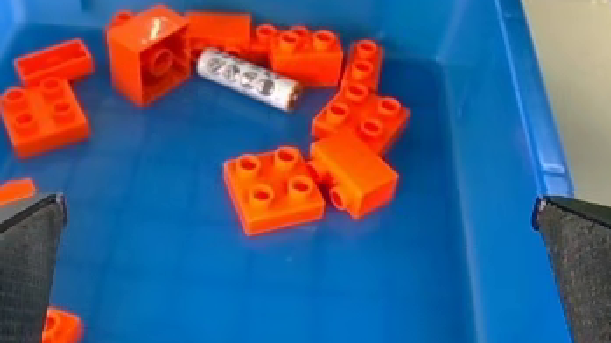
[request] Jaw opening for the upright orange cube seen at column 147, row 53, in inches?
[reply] 1.3 inches.
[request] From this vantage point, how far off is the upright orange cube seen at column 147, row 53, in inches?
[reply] 11.1 inches.
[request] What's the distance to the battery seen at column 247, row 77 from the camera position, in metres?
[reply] 0.286 metres.
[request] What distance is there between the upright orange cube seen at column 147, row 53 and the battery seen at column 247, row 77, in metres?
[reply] 0.042 metres.
